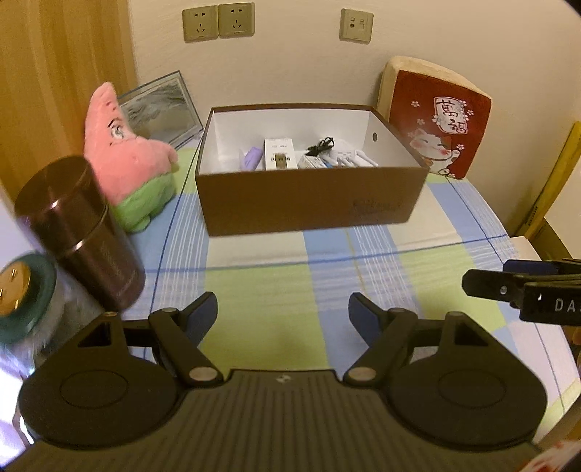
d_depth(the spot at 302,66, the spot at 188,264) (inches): 8.6
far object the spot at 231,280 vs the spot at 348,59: spot at 348,59
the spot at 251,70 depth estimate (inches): 23.0
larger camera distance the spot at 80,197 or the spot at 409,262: spot at 409,262
